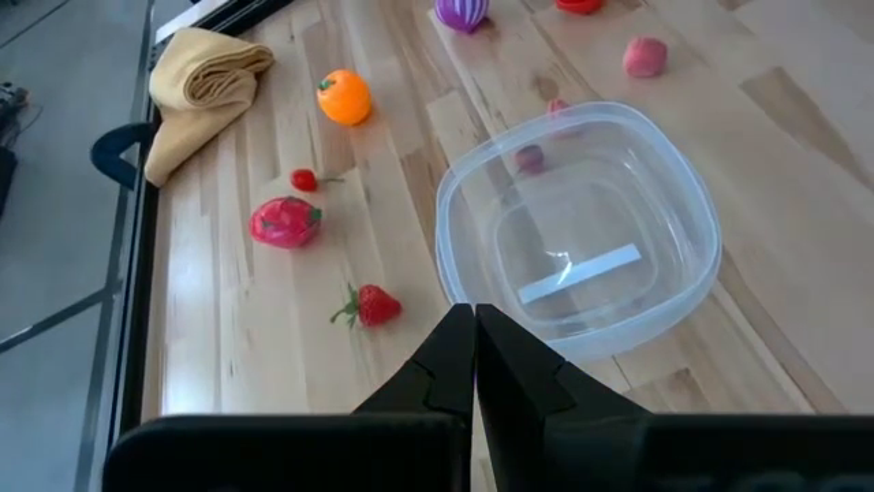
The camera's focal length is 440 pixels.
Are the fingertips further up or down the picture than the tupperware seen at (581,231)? down
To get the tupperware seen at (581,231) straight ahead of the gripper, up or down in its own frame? down
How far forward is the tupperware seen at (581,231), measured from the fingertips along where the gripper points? 0.211 meters
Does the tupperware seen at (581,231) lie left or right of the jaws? right
